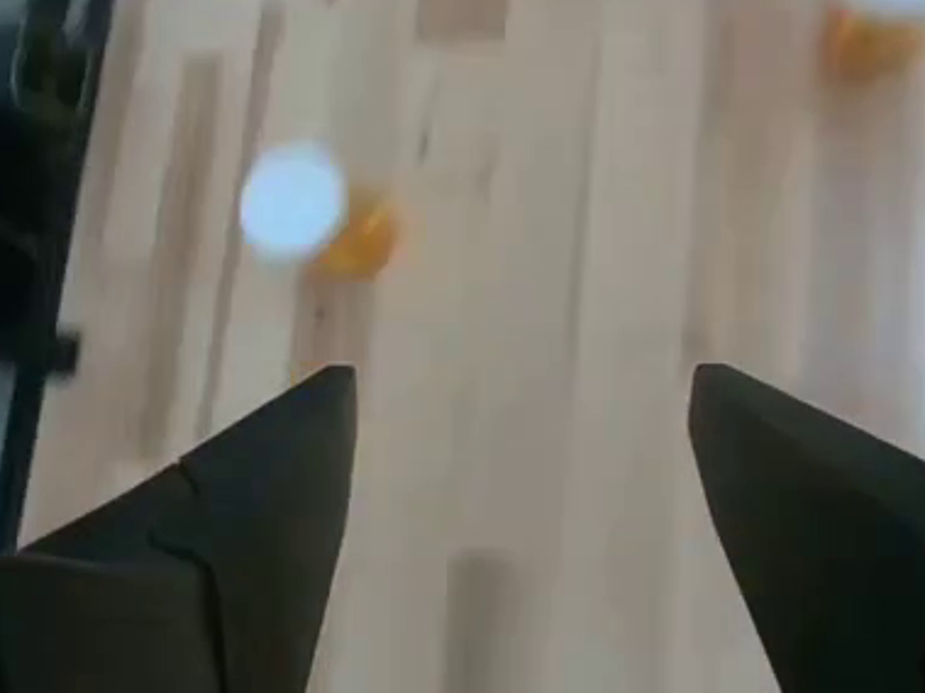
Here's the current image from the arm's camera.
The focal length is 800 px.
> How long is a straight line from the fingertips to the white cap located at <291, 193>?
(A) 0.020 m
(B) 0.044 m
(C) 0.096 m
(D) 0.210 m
D
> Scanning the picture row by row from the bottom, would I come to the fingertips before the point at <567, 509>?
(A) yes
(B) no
B
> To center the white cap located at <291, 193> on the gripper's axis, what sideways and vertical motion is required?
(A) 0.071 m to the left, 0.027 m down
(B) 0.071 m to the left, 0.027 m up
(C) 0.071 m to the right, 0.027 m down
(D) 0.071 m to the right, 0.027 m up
A
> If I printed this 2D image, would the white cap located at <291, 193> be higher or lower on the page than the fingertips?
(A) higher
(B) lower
A
